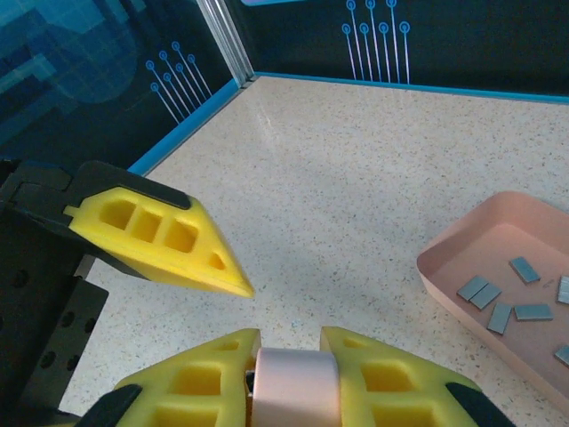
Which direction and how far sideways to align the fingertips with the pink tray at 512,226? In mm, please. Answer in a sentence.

Centering the tool tip on the pink tray at 512,226 calls for a sideways translation of 231 millimeters to the right.

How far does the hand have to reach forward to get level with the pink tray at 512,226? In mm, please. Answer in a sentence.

The forward distance from the fingertips along the approach axis to the pink tray at 512,226 is 247 millimeters.

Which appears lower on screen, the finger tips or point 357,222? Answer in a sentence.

In the photo, the finger tips appear lower than point 357,222.

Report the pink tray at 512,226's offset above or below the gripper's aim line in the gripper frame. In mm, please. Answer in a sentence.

The gripper's vertical error to the pink tray at 512,226, expressed in its own frame, is 93 millimeters down.

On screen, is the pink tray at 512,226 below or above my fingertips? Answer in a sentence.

The pink tray at 512,226 appears above the fingertips in the photo.

